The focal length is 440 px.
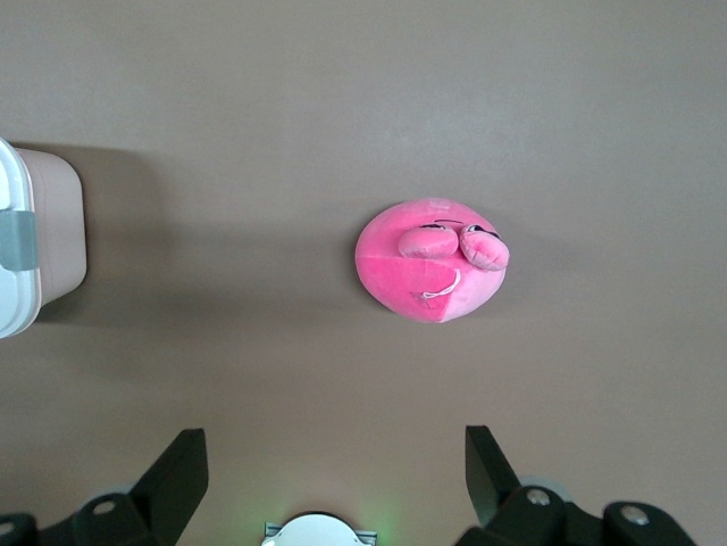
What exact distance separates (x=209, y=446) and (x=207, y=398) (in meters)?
0.08

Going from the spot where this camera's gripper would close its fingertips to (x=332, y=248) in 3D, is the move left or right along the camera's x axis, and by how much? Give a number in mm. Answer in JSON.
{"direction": "left", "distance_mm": 37}

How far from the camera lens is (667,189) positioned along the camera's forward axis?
0.60 metres

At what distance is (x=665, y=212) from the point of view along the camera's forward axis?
0.60 meters

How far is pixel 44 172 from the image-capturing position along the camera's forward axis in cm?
51.2

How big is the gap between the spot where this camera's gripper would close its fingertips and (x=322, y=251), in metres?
0.47

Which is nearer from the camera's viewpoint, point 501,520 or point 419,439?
point 501,520

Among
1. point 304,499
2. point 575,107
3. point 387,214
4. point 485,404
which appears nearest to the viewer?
point 387,214

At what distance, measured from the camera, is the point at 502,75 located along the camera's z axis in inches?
22.39

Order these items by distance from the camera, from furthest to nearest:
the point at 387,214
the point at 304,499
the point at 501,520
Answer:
the point at 304,499 > the point at 387,214 > the point at 501,520

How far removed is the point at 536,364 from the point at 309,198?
414mm

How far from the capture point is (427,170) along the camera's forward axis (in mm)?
597

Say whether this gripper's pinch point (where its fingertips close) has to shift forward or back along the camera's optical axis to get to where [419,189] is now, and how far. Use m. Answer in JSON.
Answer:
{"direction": "forward", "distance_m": 0.440}

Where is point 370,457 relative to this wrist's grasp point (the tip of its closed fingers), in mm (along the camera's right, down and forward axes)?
(18, 231, 534)

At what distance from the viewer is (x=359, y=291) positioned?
0.64 metres

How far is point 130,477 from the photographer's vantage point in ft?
2.34

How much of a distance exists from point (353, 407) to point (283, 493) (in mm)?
195

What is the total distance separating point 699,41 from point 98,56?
0.78 m

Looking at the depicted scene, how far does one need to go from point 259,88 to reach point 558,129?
0.40 m

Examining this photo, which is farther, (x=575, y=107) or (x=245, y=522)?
(x=245, y=522)

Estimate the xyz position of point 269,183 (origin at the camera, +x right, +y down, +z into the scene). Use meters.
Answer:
(-0.133, -0.125, 0.605)

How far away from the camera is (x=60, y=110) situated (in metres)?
0.59

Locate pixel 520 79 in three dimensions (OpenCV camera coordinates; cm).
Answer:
(20.1, -25.5, 56.9)

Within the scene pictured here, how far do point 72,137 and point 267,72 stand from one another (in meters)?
0.28

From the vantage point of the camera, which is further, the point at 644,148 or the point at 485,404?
the point at 485,404

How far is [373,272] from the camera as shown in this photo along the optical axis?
1.739 ft

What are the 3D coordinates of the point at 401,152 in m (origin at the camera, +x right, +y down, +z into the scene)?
(0.048, -0.164, 0.593)
